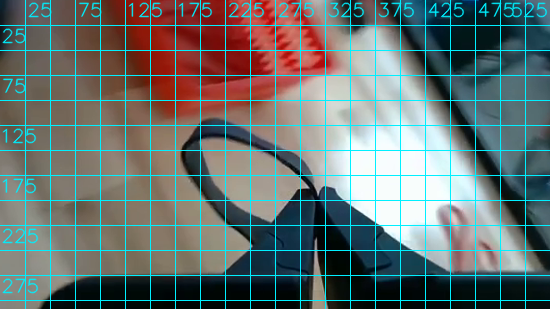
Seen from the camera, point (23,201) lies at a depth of 0.152 m.
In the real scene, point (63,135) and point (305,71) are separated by 0.133 m, point to point.
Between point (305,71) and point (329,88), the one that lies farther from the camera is point (329,88).
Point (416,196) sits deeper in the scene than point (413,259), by 0.246 m.
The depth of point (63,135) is 0.171 m.
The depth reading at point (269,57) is 0.253 m.
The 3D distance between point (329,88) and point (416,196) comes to 0.129 m.
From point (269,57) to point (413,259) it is 0.215 m.
